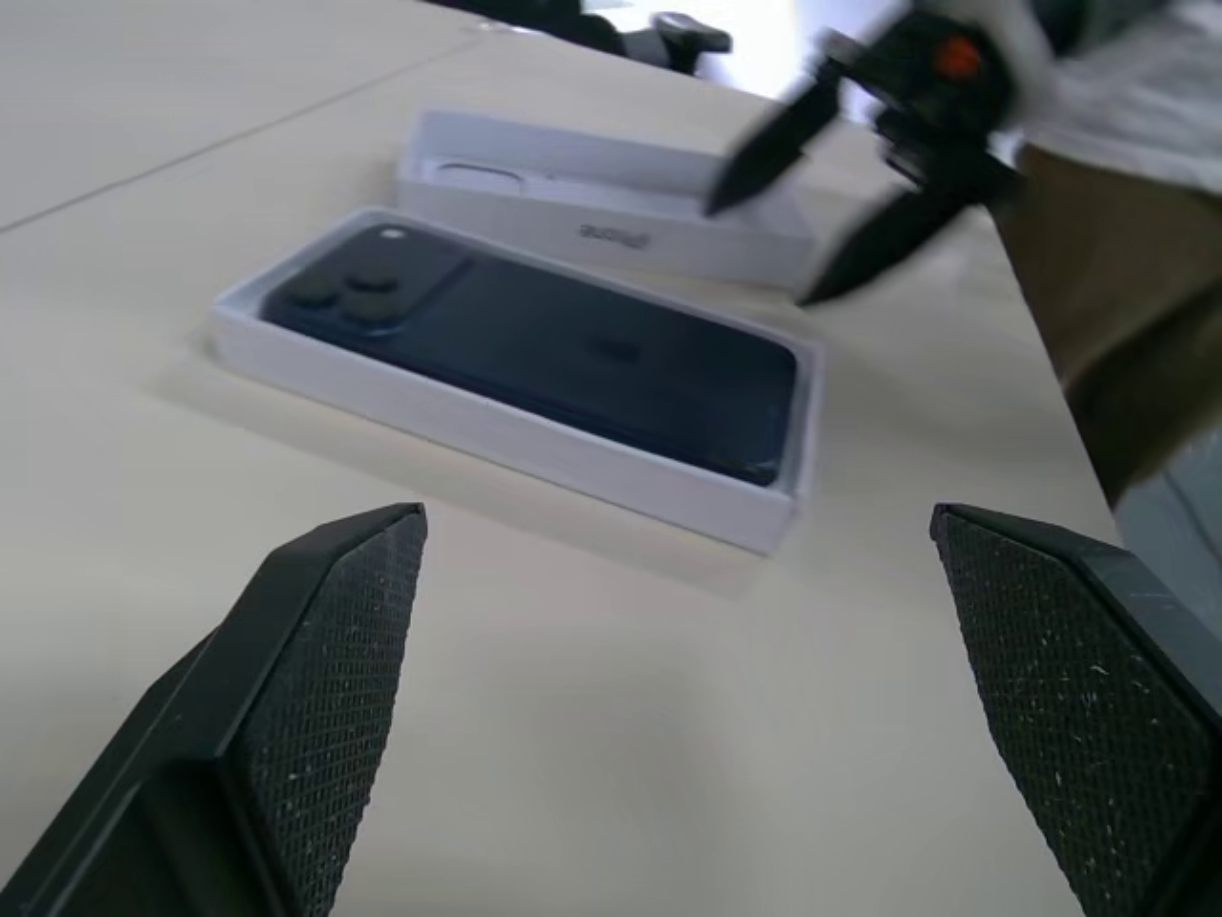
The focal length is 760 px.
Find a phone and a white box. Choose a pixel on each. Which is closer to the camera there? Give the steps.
Phone: at (621, 367), depth ~ 22.2 cm
White box: at (745, 514), depth ~ 19.8 cm
Compare the depths: 19.8 < 22.2
Answer: white box
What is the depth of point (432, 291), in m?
0.230
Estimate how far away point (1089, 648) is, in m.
0.070
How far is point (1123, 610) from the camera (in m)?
0.067
